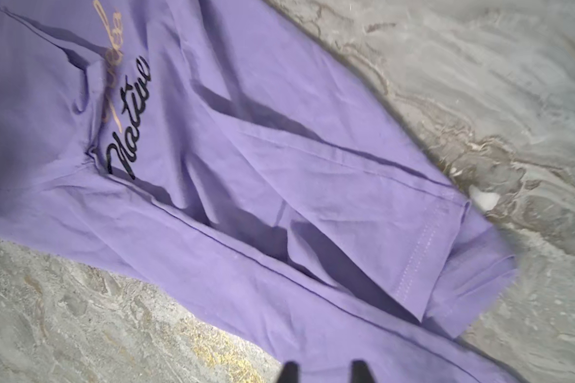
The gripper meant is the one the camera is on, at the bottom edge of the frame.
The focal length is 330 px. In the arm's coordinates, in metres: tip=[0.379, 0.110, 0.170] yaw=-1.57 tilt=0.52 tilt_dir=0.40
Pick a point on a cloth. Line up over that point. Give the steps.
Cloth: at (184, 153)
Where the gripper would land: (375, 266)
Gap right in the image ~ -0.172 m
Gap up in the image ~ 0.085 m
Image right, in the arm's axes = (cos(yaw), sin(yaw)) = (cos(-1.57), sin(-1.57)) = (0.001, -1.000)
Image up, in the arm's axes = (-sin(yaw), cos(yaw)) = (1.000, 0.001)
Move = gap right * image right + gap up * image up = -0.172 * (0.001, -1.000) + 0.085 * (1.000, 0.001) = (0.085, 0.172) m
Goal = tip + move = (0.379, 0.110) + (0.085, 0.172) = (0.464, 0.282) m
Distance to move = sqrt(0.085**2 + 0.172**2) = 0.192 m
Lined up already (within 0.02 m)? 0.192 >= 0.02, so no
